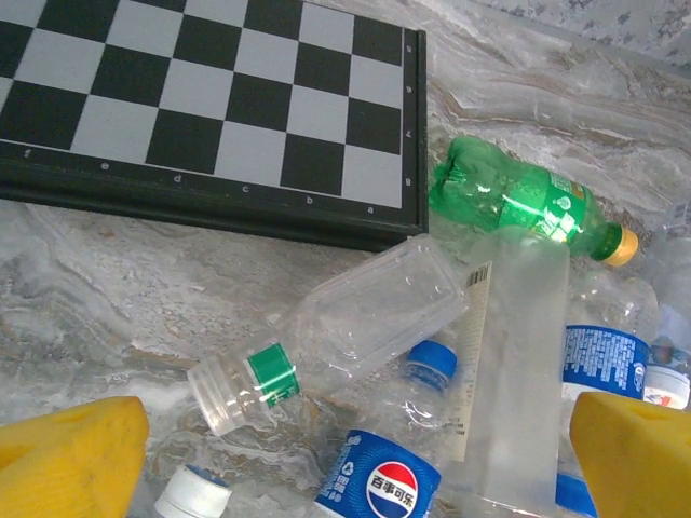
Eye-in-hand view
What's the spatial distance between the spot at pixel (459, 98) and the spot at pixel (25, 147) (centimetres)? About 32.6 centimeters apart.
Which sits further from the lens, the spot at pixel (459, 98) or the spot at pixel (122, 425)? The spot at pixel (459, 98).
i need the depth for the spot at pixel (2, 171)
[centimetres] That's 22.9 centimeters.
